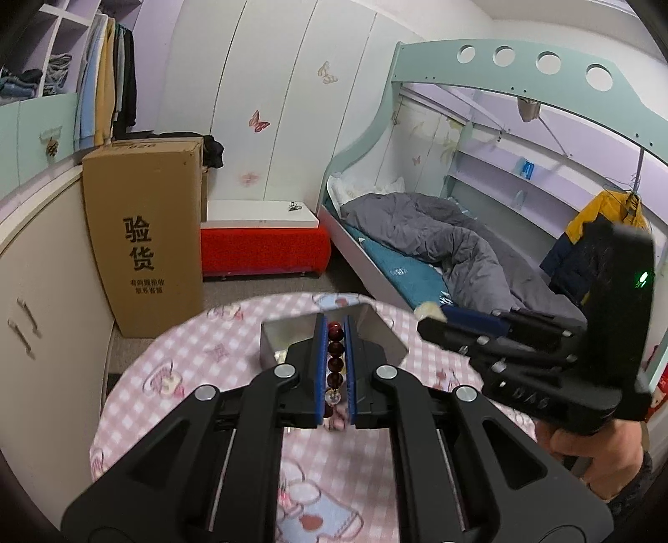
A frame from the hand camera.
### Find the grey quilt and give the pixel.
(439, 238)

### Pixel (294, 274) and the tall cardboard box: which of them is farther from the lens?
pixel (294, 274)

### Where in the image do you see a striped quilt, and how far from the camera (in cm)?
Not visible

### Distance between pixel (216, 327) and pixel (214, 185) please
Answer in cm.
131

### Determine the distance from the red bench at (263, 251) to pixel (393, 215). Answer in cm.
75

